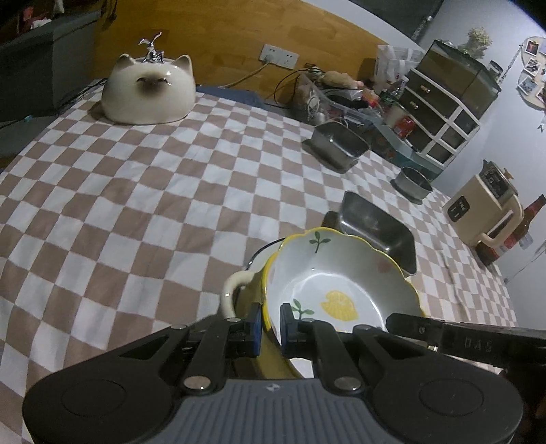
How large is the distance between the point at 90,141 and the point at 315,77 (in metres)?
0.998

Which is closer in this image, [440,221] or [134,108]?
[134,108]

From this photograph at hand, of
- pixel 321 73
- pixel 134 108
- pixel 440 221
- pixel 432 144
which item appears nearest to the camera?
pixel 134 108

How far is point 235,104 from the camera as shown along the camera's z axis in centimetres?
50.1

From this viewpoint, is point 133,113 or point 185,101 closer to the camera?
point 133,113

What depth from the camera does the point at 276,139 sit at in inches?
17.99

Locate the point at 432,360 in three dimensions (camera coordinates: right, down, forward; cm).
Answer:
(5.0, 3.4, 6.2)

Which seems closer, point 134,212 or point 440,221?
point 134,212

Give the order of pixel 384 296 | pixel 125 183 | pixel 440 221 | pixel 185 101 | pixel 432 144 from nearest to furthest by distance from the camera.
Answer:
pixel 384 296 < pixel 125 183 < pixel 185 101 < pixel 440 221 < pixel 432 144

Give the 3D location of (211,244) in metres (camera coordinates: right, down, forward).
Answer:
(-0.066, -0.007, 0.273)

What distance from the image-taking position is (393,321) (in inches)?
7.50

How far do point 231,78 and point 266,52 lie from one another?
0.664 feet

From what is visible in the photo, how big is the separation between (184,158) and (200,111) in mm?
165

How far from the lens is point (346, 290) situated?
0.723 ft

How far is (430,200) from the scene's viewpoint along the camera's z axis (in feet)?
1.903

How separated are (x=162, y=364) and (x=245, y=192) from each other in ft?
0.976

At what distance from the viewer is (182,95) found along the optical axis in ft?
1.179

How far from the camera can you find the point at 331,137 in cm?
53.8

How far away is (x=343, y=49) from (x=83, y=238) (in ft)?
4.171

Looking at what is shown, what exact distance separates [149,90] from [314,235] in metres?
0.346

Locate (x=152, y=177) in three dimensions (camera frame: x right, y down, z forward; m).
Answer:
(-0.155, -0.096, 0.299)

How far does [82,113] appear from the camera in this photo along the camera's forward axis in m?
0.322

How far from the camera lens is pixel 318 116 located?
34.70 inches
